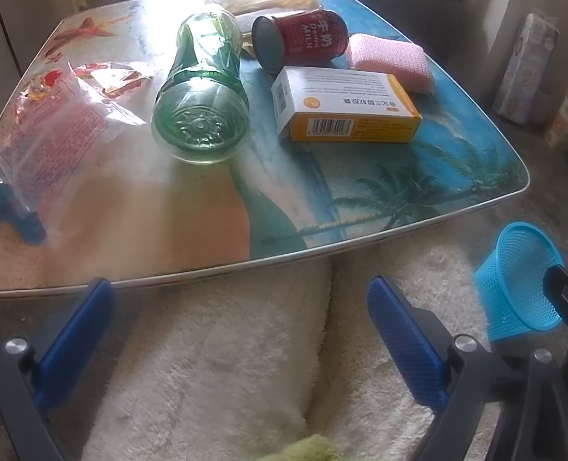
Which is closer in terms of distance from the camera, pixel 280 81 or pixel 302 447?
pixel 302 447

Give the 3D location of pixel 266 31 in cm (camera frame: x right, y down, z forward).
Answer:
(-1.3, -20.0, 27.6)

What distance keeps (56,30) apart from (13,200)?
42.7 cm

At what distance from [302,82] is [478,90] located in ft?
4.562

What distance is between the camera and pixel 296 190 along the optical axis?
0.233 meters

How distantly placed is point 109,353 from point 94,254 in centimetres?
6.9

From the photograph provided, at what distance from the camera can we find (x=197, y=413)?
0.166m

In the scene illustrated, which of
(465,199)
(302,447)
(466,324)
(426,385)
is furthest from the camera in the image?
(465,199)

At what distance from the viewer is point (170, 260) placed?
19.4cm

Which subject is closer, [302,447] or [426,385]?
[426,385]

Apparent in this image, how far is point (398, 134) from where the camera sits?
26.4cm

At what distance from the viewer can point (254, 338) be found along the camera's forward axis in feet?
0.633

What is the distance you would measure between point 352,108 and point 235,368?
212mm

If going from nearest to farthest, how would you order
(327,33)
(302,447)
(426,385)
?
1. (426,385)
2. (302,447)
3. (327,33)

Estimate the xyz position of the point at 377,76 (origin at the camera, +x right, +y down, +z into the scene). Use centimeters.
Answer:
(9.7, -14.7, 27.8)

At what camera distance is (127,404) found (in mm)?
160

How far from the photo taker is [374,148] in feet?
0.877

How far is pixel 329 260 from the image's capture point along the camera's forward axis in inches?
9.68

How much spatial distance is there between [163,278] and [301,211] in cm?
10.5

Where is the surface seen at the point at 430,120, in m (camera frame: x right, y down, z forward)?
(0.161, -0.111, 0.301)

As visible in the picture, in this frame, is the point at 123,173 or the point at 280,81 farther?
the point at 280,81

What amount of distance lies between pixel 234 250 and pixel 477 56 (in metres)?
1.505

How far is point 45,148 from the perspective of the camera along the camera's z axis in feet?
0.598
